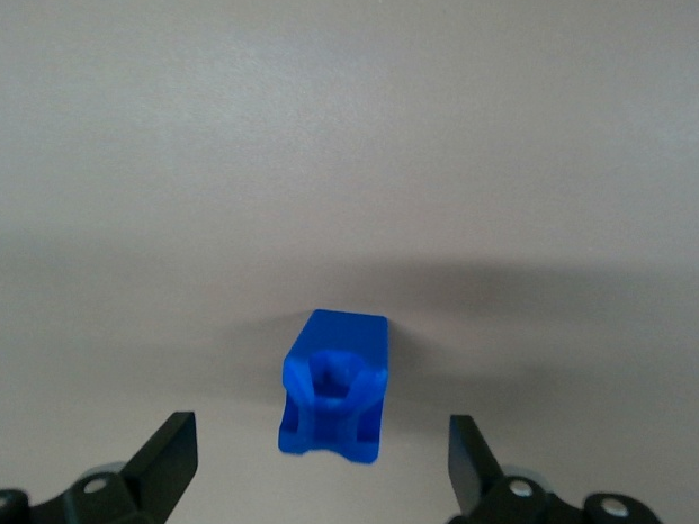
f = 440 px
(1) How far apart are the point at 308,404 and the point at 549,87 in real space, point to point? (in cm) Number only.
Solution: 20.7
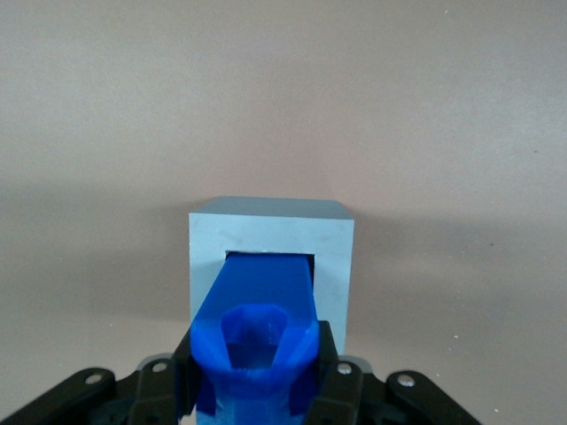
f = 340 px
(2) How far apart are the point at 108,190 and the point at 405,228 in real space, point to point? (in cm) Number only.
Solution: 23.2
